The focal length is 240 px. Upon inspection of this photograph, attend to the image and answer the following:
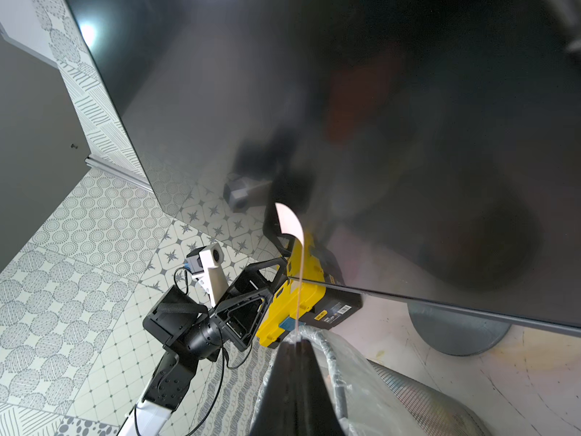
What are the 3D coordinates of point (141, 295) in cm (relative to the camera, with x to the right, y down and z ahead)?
(-51.9, 25.2, 85.6)

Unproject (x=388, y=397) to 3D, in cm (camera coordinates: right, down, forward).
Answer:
(9.9, 16.9, 24.9)

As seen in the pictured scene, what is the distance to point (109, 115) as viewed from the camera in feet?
2.360

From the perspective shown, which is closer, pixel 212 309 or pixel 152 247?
pixel 212 309

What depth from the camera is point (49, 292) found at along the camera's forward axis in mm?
754

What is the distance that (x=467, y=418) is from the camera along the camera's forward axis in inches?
13.15

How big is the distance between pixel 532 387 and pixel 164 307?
0.523 m

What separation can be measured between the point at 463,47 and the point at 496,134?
0.098 ft

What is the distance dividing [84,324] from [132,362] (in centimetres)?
18.4

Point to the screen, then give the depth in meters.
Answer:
(437, 150), 0.090 meters

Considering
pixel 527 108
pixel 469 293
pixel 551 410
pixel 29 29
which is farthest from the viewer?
pixel 29 29

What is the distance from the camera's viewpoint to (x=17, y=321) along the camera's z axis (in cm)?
70.4

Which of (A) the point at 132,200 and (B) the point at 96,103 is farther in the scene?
(A) the point at 132,200

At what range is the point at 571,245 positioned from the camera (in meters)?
0.104

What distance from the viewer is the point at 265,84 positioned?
96 millimetres

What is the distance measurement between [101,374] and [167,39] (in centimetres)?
97.3

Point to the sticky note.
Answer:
[288,223]

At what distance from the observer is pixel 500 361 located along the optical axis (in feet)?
1.169

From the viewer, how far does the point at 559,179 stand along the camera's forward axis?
7.9 cm
